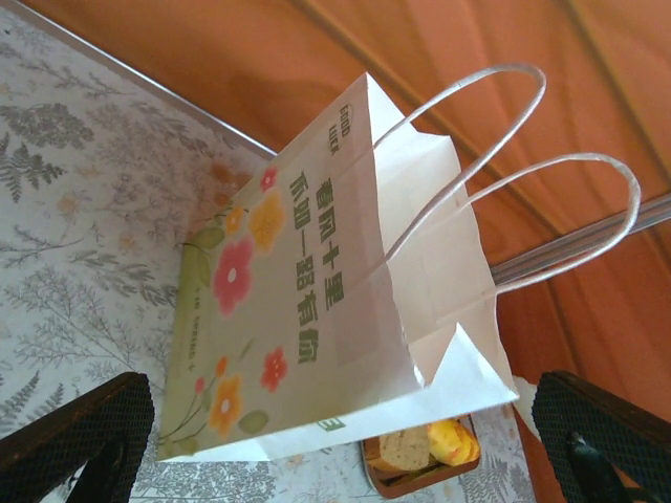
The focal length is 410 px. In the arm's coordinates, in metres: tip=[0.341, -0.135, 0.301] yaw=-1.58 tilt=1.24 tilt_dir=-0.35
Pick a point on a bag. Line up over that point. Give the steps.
Bag: at (337, 313)
Going straight down, the gripper lands at: (29, 494)
Offset right in the image ≈ 0.070 m
Offset up in the image ≈ 0.077 m
Image right, in the arm's axes = (cos(yaw), sin(yaw)) = (cos(-1.58), sin(-1.58)) = (-0.009, -1.000)
Image up, in the arm's axes = (-sin(yaw), cos(yaw)) = (1.000, -0.009)
Move = offset right × image right + offset up × image up = 0.070 × (-0.009, -1.000) + 0.077 × (1.000, -0.009) = (0.076, -0.071) m
New position = tip + move = (0.341, -0.135) + (0.076, -0.071) = (0.417, -0.206) m
Distance to move = √(0.076² + (-0.071)²) = 0.104 m
Already lined up (within 0.02 m)? 0.104 ≥ 0.02, so no
